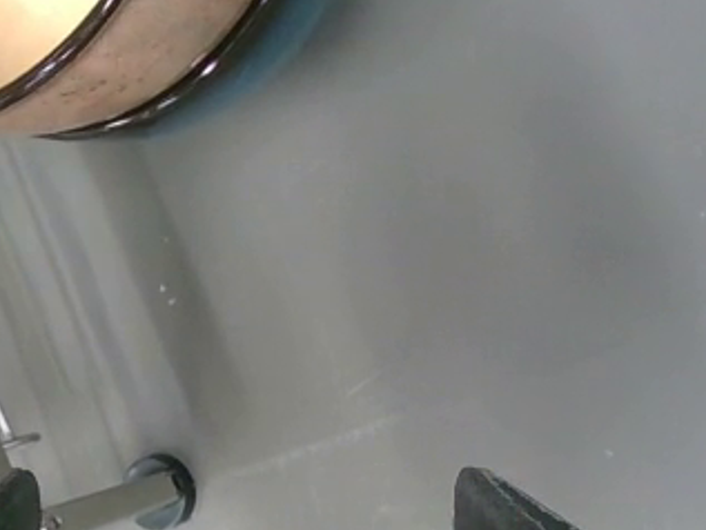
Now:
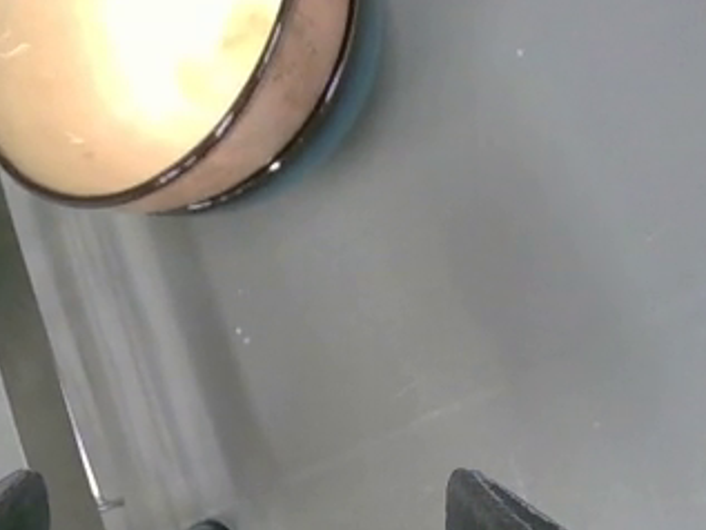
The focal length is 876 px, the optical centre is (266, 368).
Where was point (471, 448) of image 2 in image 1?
[441, 467]
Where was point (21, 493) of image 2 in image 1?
on the gripper
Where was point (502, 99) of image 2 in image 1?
[520, 6]
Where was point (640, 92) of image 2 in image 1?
out of view
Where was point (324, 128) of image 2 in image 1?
[271, 26]
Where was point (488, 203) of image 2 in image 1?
[490, 149]
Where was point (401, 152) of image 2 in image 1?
[381, 71]
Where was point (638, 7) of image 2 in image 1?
out of view
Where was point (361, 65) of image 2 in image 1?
out of view
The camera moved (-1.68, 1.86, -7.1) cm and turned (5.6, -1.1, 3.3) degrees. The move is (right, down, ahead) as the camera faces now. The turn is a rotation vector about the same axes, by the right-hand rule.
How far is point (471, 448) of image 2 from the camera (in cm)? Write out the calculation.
In image 1: (441, 467)
Lens distortion: small
Without the rotation = (441, 467) rotated by (-5.6, 1.1, -3.3) degrees = (469, 544)
Parallax in y = 544 - 448 = 96 px
Pixels from centre = 544 - 368 = 176 px
Depth = (focal length × move down - pixels from centre × move ahead) / parallax = (876 × 1.86 - 176 × (-7.1)) / 96 = (1629.36 - (-1249.6)) / 96 = 2878.96 / 96 = 30.0 cm
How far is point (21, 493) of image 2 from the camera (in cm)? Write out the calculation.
In image 1: it moves with the camera, so can't triangulate
Estimated depth ≈ 13.1 cm
